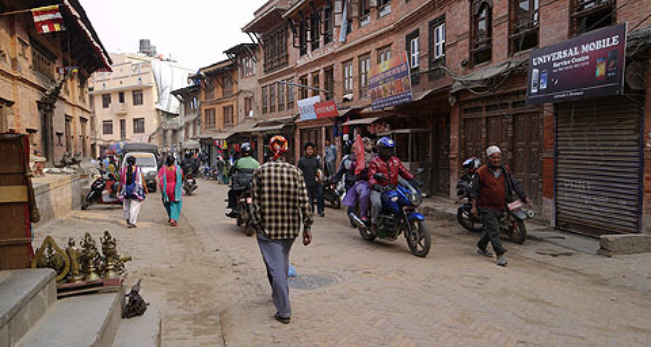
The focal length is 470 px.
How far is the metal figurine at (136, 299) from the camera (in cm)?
433.6
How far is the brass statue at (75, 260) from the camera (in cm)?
393.0
